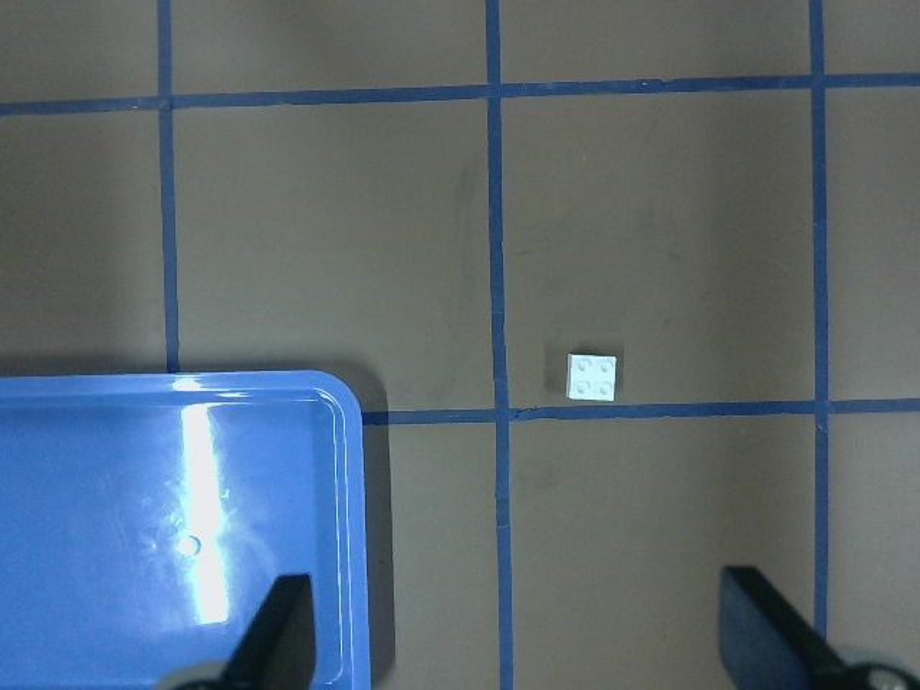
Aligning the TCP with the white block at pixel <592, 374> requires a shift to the right.
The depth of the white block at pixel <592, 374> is 477 millimeters.
